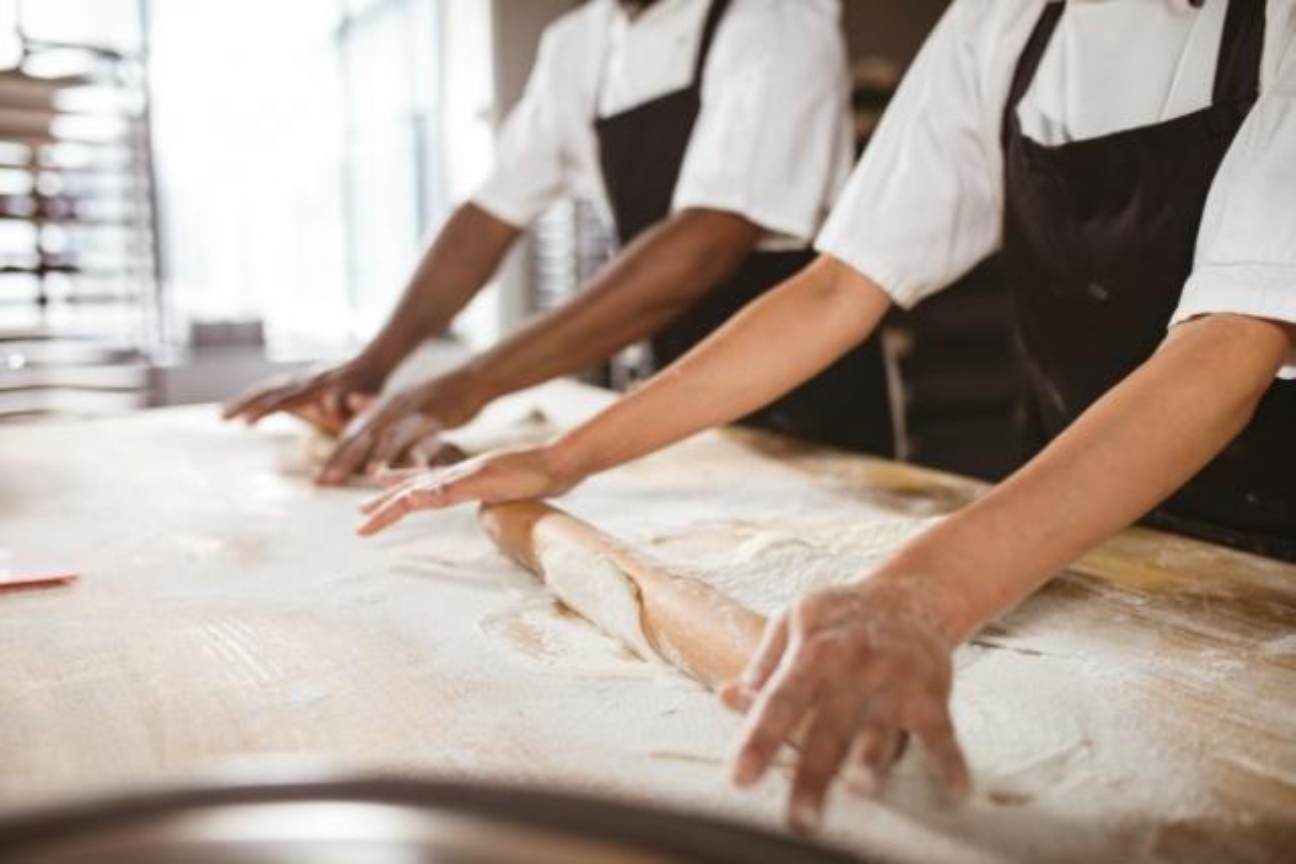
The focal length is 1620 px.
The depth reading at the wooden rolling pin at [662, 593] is 4 feet.
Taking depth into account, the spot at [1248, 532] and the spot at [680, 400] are 2 feet apart.
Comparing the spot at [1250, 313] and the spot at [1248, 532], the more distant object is the spot at [1248, 532].
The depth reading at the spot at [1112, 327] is 5 feet.
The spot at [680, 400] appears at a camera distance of 5 feet.
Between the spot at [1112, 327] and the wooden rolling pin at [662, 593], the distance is 2 feet.
